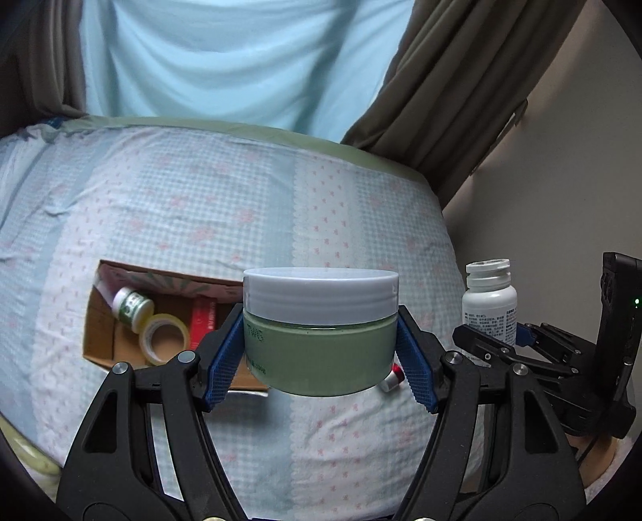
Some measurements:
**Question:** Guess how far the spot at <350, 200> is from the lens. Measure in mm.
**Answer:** Around 671mm.

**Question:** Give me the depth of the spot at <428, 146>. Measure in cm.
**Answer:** Somewhere near 81.3cm.

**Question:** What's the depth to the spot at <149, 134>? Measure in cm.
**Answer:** Roughly 57.0cm from the viewpoint.

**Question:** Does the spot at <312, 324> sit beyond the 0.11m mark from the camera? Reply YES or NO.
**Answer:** NO

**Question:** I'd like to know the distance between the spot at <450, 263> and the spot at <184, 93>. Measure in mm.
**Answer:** Best guess: 1170mm.

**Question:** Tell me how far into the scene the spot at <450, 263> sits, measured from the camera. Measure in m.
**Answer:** Looks like 0.692m.

